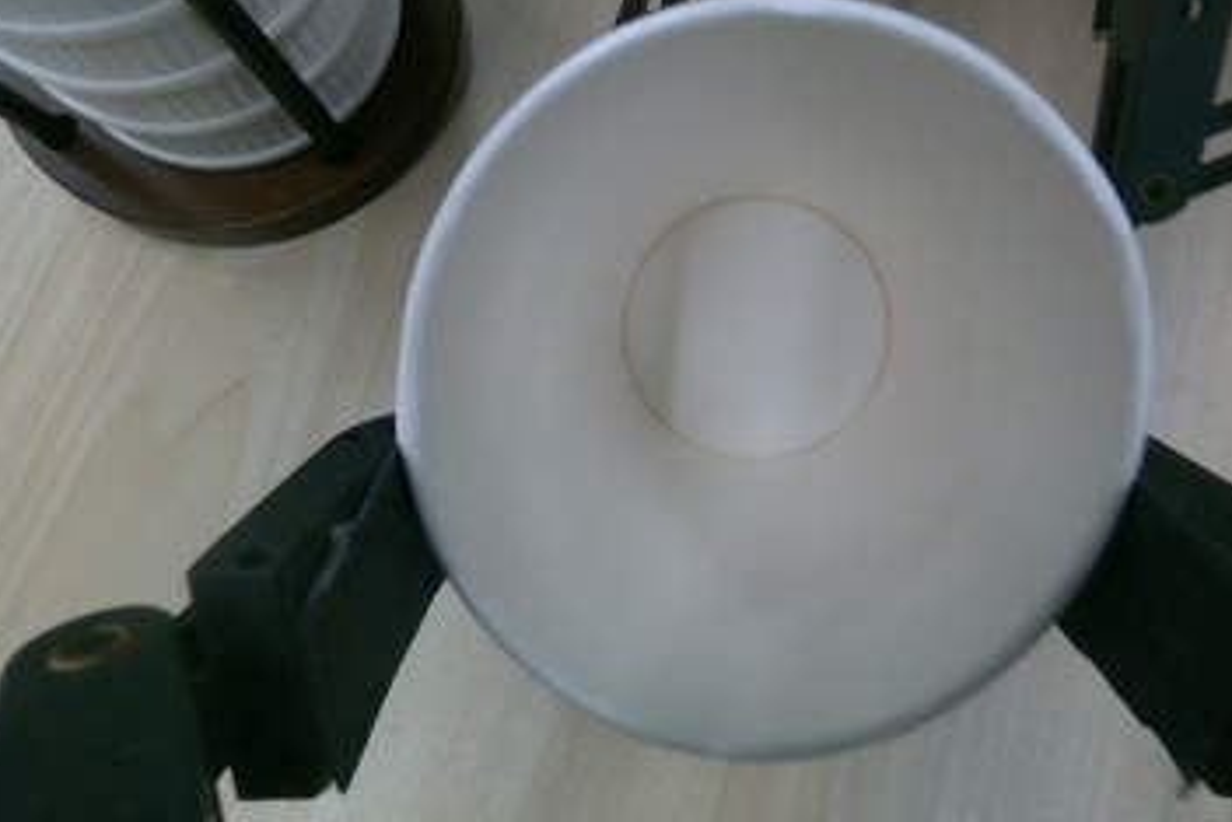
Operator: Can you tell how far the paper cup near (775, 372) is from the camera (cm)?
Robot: Approximately 11.2 centimeters.
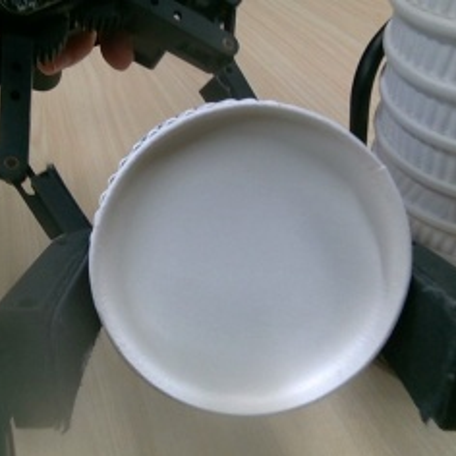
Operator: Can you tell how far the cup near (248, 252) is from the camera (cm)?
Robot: Approximately 8.0 centimeters.
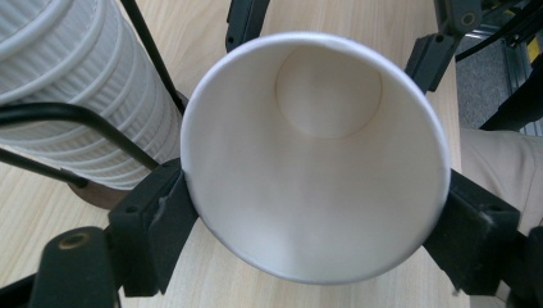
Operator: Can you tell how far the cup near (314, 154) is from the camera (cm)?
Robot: Approximately 13.4 centimeters.
